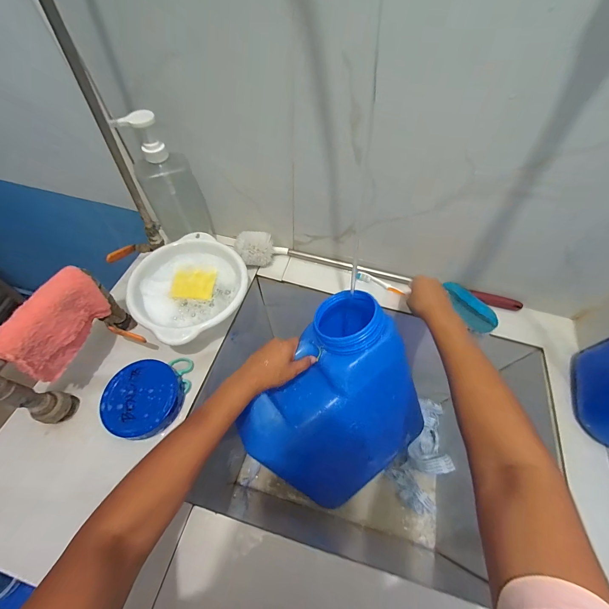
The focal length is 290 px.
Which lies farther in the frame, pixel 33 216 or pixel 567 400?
pixel 33 216

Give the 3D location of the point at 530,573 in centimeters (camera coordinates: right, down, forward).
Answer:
(14.7, 17.5, 18.9)

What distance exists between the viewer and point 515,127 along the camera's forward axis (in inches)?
14.01

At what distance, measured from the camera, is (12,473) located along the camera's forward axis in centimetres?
42.1

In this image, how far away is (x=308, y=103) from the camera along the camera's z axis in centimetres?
40.0

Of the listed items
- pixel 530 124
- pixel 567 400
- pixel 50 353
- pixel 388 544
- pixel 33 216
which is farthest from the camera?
pixel 33 216

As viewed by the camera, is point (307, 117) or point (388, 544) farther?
point (388, 544)

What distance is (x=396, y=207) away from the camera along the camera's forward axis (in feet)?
1.610

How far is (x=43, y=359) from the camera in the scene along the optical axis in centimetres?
38.4

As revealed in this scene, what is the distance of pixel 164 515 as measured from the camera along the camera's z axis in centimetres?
30.2

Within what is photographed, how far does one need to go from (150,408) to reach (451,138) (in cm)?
58.1

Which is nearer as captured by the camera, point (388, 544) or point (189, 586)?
point (189, 586)

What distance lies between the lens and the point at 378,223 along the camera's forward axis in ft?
1.720

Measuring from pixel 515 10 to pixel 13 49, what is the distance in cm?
136.1

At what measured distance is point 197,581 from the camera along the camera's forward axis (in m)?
0.369

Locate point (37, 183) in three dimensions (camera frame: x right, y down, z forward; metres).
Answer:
(-1.013, -0.458, 1.101)

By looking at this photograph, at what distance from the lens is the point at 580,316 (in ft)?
1.847

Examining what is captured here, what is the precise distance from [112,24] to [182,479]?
0.590 meters

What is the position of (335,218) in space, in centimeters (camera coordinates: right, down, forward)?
(5.9, -16.4, 55.5)

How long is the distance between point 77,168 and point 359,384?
1429 millimetres

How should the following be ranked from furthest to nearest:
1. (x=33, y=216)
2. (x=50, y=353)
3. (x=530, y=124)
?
(x=33, y=216) → (x=50, y=353) → (x=530, y=124)

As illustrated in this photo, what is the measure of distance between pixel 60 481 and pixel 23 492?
0.042 meters

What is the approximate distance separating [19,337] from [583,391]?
0.827 metres
